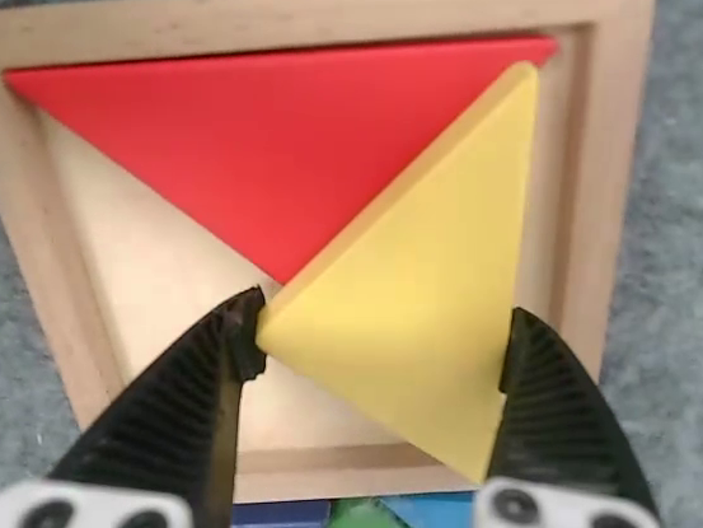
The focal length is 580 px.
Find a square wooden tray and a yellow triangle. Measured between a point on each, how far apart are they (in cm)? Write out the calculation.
Square wooden tray: at (310, 4), depth ≈ 9.8 cm
Yellow triangle: at (423, 285), depth ≈ 10.5 cm
Difference across the image ≈ 5.3 cm
Depth difference = 10.5 - 9.8 = 0.7 cm
Total distance = sqrt(difference across the image^2 + depth difference^2) = sqrt(5.3^2 + 0.7^2) = 5.3 cm
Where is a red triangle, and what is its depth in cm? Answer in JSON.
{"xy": [271, 127], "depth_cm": 10.7}
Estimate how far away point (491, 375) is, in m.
0.114
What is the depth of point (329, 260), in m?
0.106
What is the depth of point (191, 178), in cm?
11.0
